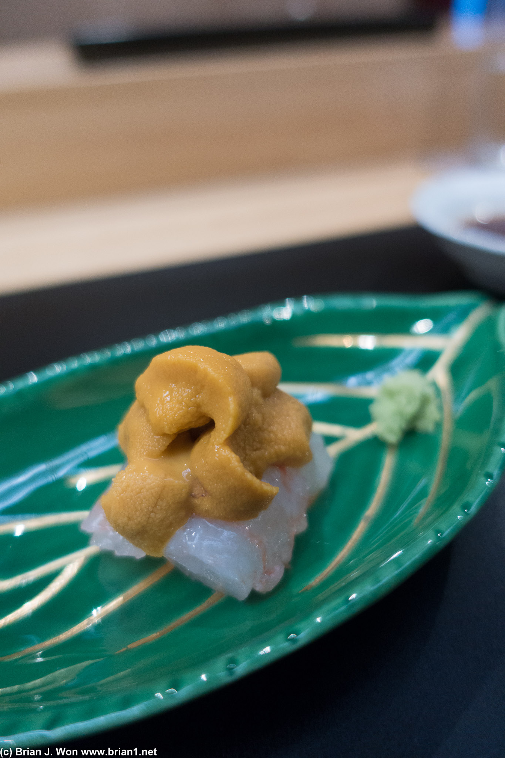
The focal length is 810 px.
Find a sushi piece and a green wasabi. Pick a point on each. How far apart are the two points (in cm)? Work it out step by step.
Sushi piece: pixel (212, 470), depth: about 15.8 cm
Green wasabi: pixel (404, 406), depth: about 19.2 cm
Difference across the image: about 4.6 cm
Depth difference = 19.2 - 15.8 = 3.4 cm
Distance = sqrt(difference across the image^2 + depth difference^2) = sqrt(4.6^2 + 3.4^2) = 5.7 cm
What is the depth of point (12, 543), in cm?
17.8
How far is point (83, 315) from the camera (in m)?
0.265
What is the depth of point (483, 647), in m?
0.156
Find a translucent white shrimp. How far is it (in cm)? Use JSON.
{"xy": [236, 540], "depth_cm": 16.3}
